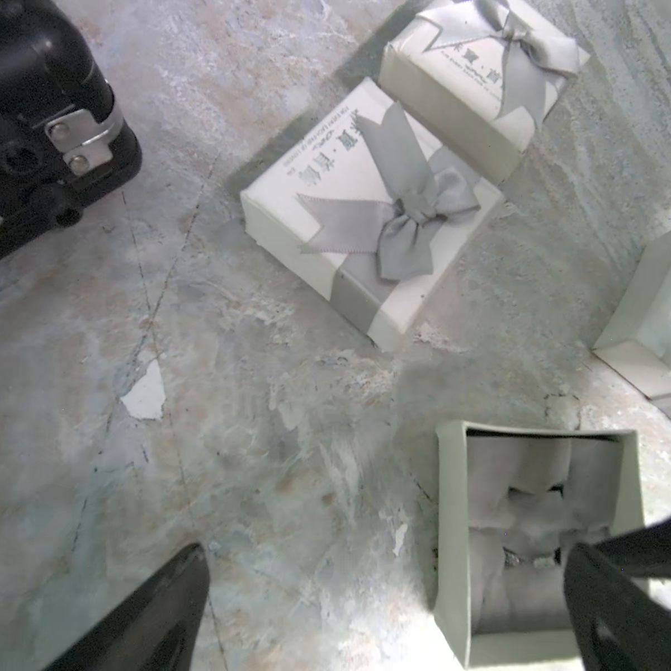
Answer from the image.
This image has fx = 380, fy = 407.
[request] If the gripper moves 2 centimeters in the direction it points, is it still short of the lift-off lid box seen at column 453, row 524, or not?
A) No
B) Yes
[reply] B) Yes
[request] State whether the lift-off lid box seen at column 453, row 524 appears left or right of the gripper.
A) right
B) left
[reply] A) right
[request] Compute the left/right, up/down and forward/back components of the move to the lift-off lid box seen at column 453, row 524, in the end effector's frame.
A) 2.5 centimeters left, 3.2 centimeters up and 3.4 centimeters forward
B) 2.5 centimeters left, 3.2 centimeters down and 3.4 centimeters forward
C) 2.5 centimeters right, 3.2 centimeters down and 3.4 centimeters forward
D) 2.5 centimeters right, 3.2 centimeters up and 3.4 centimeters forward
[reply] C) 2.5 centimeters right, 3.2 centimeters down and 3.4 centimeters forward
